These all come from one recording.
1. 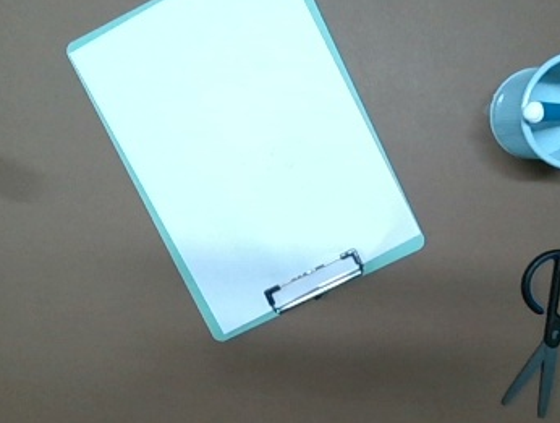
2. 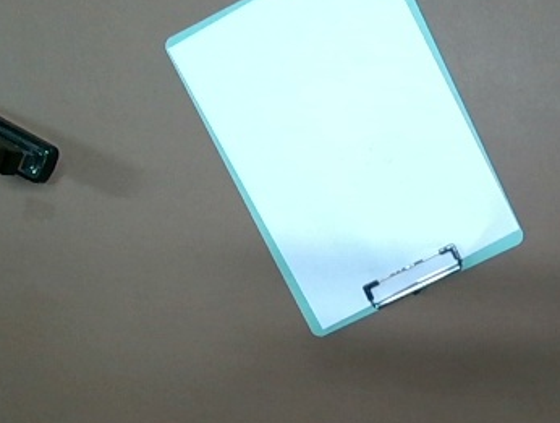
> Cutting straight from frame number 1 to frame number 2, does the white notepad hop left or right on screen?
Right.
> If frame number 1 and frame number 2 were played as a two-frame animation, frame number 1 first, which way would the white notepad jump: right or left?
Right.
